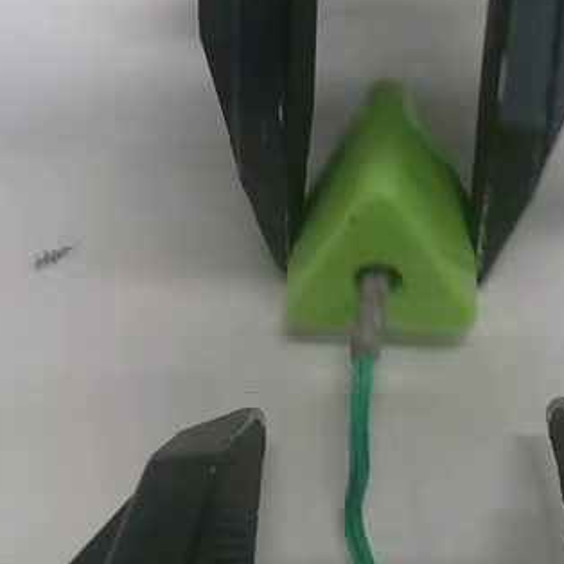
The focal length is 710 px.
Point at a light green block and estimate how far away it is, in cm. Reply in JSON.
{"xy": [387, 207], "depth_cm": 10.1}
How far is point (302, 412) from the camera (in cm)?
11.4
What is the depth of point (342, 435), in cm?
11.2
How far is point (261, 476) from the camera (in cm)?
10.1
